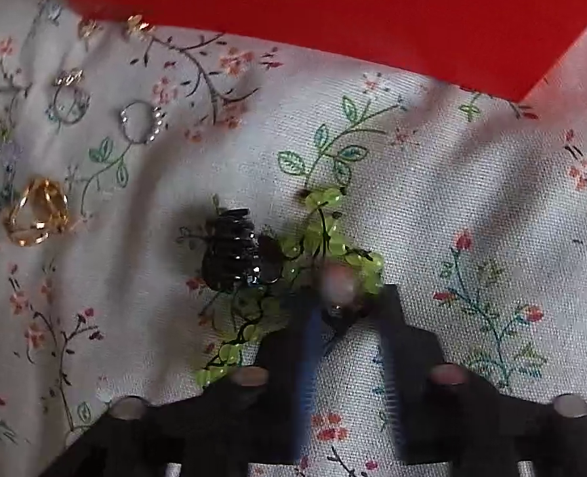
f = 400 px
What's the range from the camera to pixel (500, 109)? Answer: 113 mm
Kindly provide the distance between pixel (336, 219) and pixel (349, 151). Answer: 22 mm
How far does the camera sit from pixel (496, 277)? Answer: 110 mm
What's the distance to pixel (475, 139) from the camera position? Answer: 113 mm
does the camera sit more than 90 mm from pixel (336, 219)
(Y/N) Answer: Y
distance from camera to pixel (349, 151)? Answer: 121 mm
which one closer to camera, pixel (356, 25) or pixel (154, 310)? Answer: pixel (356, 25)
